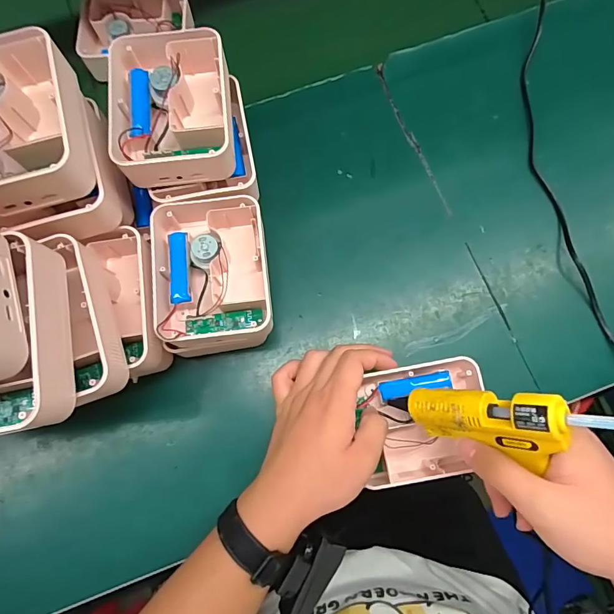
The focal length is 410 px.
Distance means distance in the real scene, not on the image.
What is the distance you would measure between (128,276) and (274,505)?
0.813 ft

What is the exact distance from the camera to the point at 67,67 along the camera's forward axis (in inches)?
12.70

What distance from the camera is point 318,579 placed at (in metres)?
0.322

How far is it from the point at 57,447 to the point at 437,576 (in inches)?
16.01

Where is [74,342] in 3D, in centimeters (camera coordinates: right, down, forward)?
(-16.6, 2.6, 29.0)

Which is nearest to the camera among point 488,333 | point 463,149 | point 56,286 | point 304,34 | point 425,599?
point 56,286

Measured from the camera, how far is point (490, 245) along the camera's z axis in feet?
1.452

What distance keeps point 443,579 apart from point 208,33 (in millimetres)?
568

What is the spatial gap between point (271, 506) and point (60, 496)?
223 millimetres

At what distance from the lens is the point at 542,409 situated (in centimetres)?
26.6

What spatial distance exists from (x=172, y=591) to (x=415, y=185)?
44.6 centimetres

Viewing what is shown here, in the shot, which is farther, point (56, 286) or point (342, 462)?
point (342, 462)

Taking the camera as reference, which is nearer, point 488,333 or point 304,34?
point 488,333

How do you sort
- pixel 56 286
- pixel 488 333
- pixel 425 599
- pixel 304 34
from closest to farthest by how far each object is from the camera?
pixel 56 286 → pixel 425 599 → pixel 488 333 → pixel 304 34

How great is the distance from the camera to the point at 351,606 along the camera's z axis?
14.22 inches

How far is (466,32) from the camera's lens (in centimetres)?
49.6

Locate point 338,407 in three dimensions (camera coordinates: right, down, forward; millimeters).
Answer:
(26, 82, 334)

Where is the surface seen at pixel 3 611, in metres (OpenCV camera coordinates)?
(-0.271, 0.272, 0.364)

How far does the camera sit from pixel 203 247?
1.179 feet

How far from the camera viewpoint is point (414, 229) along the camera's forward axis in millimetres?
448

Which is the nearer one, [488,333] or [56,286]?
[56,286]

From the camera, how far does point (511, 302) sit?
1.407 ft

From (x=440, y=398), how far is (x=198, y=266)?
24.0cm
